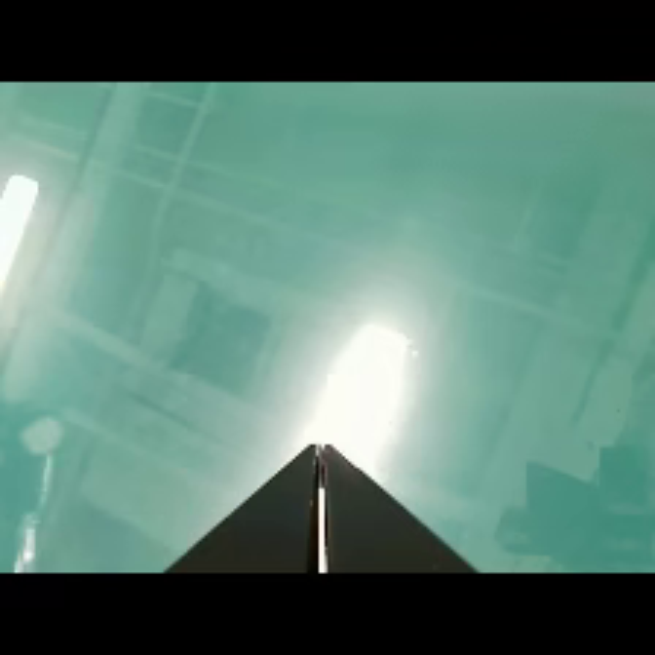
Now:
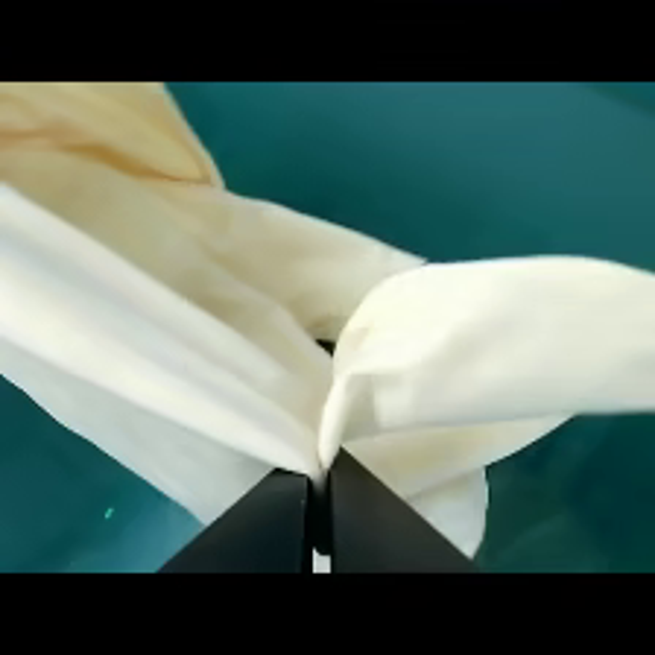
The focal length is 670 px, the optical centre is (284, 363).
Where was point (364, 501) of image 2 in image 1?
on the gripper
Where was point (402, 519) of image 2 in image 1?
on the gripper
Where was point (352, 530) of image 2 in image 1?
on the gripper
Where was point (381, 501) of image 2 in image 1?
on the gripper
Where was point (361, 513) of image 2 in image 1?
on the gripper
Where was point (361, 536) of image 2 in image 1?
on the gripper
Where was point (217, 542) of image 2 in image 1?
on the gripper
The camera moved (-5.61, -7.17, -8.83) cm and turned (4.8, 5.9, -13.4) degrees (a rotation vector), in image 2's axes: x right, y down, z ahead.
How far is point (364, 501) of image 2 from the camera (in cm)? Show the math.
Same point in image 1: it moves with the camera, so can't triangulate
Depth by eye ≈ 13.3 cm
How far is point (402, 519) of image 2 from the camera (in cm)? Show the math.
Same point in image 1: it moves with the camera, so can't triangulate
Depth by eye ≈ 12.4 cm
